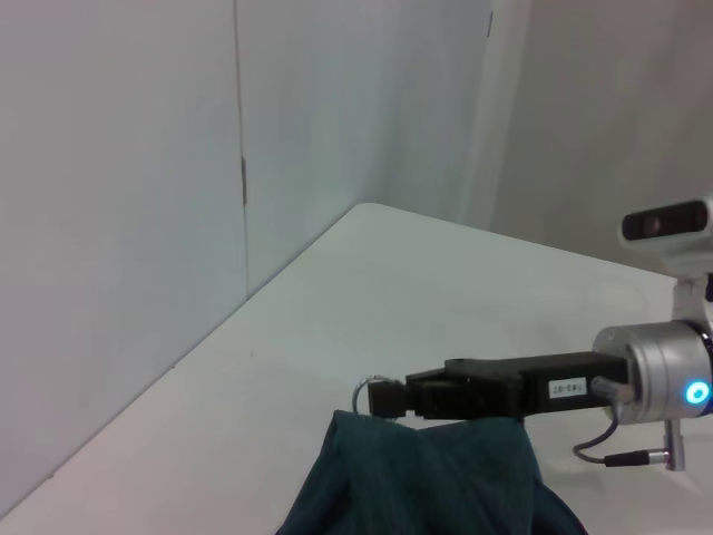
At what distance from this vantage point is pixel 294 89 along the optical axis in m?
0.606

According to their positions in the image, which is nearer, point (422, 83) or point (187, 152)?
point (187, 152)

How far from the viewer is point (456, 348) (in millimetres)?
621

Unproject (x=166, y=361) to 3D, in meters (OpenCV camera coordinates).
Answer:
(-0.151, 0.075, 0.562)

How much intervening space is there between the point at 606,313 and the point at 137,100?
0.488 m

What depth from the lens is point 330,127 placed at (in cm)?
69.7

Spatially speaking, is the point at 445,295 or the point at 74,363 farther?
the point at 445,295

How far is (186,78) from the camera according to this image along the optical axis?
47.0 centimetres

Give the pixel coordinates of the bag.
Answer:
(429, 480)

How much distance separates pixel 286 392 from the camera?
1.830 ft

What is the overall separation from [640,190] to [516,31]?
408mm

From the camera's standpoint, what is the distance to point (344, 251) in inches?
29.48

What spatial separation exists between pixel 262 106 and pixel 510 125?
936 mm

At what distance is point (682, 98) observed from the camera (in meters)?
1.274

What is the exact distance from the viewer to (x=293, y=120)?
623 mm

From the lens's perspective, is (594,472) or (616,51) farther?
(616,51)

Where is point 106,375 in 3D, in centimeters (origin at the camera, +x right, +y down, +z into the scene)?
(-17.6, 7.6, 49.6)

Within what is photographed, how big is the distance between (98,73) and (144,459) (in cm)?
26.7
